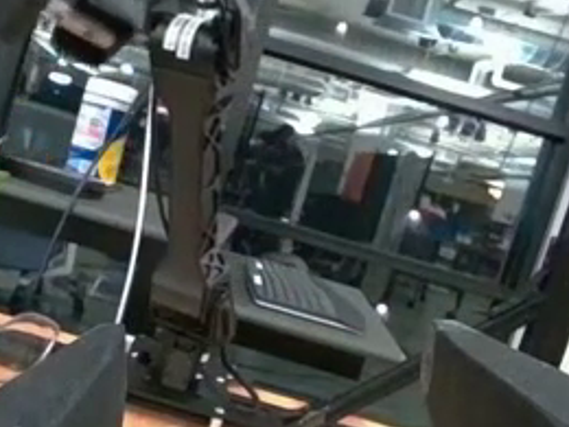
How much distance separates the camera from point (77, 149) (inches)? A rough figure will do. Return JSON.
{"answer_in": 56}
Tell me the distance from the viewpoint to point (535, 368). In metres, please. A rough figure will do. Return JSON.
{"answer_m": 0.09}
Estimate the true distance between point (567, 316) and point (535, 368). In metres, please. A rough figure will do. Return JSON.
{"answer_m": 0.75}
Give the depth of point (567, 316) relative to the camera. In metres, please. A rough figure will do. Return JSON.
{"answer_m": 0.78}
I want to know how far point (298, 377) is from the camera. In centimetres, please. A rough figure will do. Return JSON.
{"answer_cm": 107}
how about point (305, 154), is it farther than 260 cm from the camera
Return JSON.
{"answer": true}
